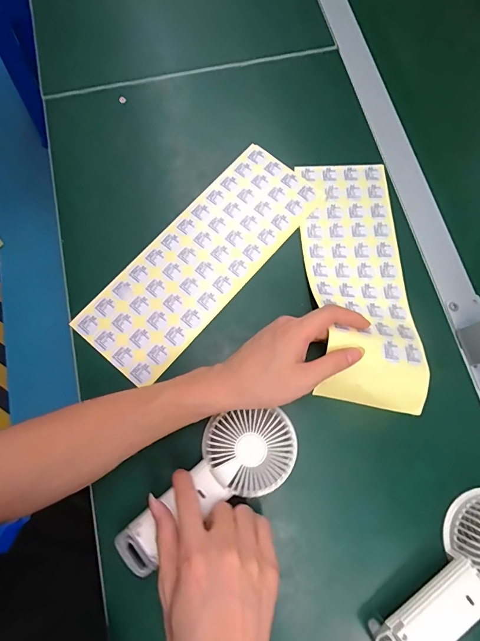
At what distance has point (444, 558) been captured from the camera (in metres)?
0.328

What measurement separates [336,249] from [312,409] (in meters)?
0.181

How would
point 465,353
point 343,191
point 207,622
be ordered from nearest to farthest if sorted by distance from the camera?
point 207,622 < point 465,353 < point 343,191

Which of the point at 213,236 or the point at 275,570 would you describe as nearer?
the point at 275,570

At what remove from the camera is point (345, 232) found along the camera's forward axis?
1.382 ft

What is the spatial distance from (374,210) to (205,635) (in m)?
0.425

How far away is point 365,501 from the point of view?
1.128 ft

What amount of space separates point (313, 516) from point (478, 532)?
0.143 metres

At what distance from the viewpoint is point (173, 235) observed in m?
0.417

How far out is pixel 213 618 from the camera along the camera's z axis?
0.237 meters

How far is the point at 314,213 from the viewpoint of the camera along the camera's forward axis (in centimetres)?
42.8

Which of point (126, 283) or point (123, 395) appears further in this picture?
point (126, 283)

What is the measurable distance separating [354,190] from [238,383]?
283mm

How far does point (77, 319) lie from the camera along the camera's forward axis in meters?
0.386

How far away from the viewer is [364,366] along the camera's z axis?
0.353m

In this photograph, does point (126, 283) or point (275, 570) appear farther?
point (126, 283)

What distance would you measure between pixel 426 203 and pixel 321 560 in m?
0.397

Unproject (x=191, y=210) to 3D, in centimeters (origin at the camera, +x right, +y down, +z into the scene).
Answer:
(-5.6, -12.8, 42.5)

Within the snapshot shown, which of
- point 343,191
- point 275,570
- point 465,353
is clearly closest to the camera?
point 275,570

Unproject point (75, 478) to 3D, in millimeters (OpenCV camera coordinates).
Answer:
(-139, 133, 306)

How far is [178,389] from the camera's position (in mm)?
315

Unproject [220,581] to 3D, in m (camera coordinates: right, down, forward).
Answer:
(-0.013, 0.177, 0.247)

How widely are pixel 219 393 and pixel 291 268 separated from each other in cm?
17.3
